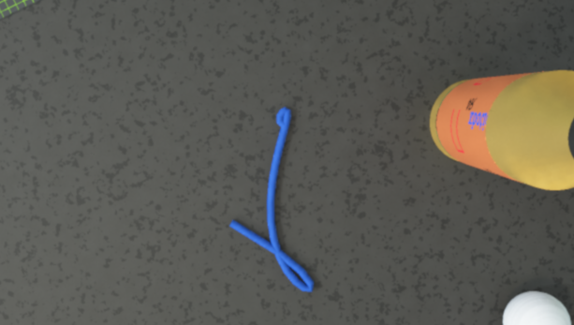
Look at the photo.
real distance the ball at (537, 323) to the bottle at (548, 128):
17.1 cm.
sensor-to-point (133, 257) distance:
39.7 cm.
true distance point (306, 309) to point (209, 16):
20.3 cm.
point (209, 16) z-depth:
38.2 cm.
farther of the ball at (537, 323) and the bottle at (548, 128):
The ball.
camera-to-point (325, 120) distance:
39.0 cm.
point (184, 313) camera range:
40.1 cm.
